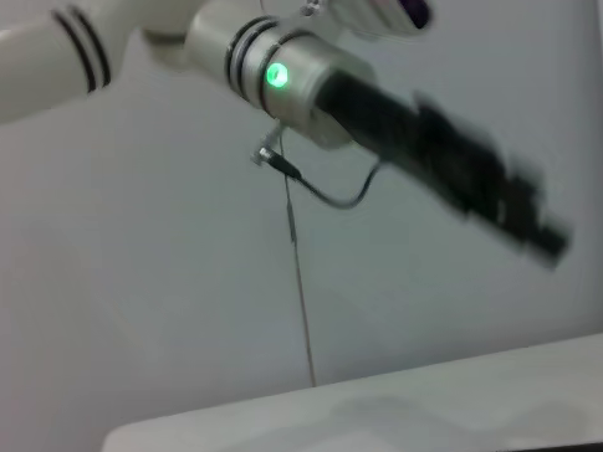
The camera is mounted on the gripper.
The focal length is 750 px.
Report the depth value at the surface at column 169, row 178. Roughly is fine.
81 cm, roughly.
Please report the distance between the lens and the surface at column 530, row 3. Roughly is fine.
Roughly 81 cm.
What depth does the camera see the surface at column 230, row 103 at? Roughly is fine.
Roughly 81 cm from the viewpoint.
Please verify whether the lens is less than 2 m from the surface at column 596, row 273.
yep
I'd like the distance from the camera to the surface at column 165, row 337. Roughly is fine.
Somewhere near 81 cm.
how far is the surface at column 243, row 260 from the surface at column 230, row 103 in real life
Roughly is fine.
About 17 cm apart.
